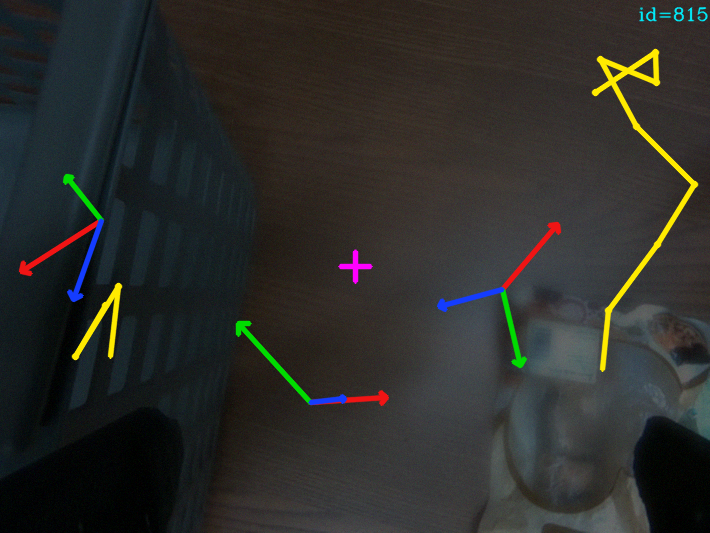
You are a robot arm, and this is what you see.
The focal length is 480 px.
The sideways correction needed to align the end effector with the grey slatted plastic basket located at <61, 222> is 2.8 inches to the left.
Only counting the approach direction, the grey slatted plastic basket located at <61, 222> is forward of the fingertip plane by 0.9 inches.
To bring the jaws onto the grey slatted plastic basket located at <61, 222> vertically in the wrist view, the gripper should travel 1.4 inches up.
